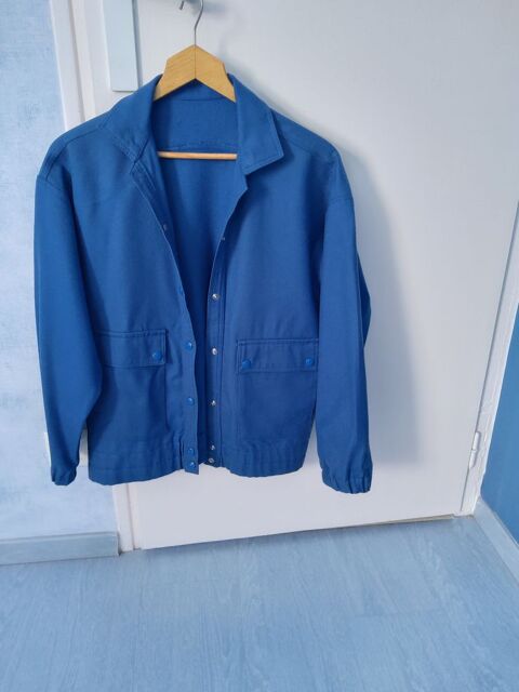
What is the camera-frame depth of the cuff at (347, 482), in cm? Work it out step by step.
Edges: (322, 481), (371, 484)
Actual size across the view ≈ 10.2 cm
Size in pixels = sqrt((371 - 322)^2 + (484 - 481)^2) = 49 px
Focal length ≈ 520 px
Distance from the camera = focal length * actual size / size in pixels = 520 * 10.2 / 49 = 108.2 cm
